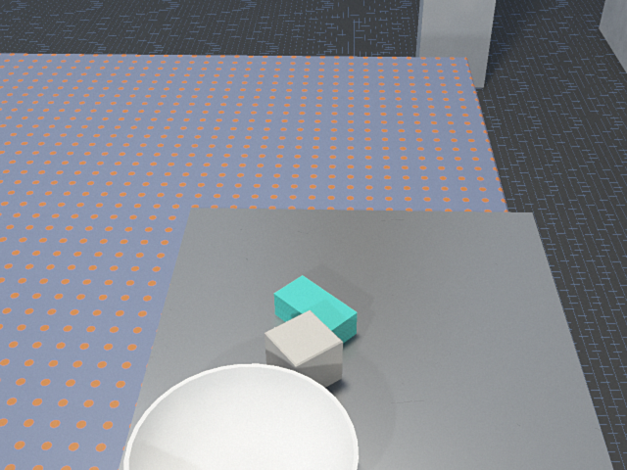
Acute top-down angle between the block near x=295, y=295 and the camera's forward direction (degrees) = 44 degrees
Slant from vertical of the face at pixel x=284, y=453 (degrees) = 85 degrees
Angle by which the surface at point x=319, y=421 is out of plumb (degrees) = 37 degrees
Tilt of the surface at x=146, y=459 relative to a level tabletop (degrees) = 58 degrees
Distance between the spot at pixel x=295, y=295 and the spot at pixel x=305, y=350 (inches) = 3.3 inches
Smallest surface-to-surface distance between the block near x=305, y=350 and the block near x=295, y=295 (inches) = 0.2 inches
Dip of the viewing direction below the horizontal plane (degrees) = 38 degrees
